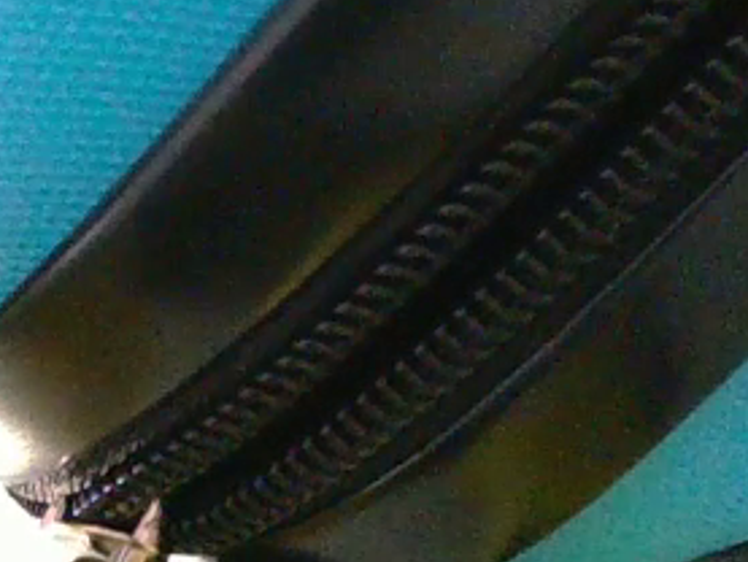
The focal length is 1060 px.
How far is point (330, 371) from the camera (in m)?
0.065
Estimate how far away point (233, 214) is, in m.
0.060
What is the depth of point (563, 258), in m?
0.060
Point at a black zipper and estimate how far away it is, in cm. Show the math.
Location: (662, 85)
Opposite edges: (570, 30), (712, 182)
Size in the image = sqrt((712 - 570)^2 + (182 - 30)^2) = 208 px
Actual size: about 1.2 cm
Distance = focal length * actual size / size in the image = 1060 * 1.2 / 208 = 6.1 cm
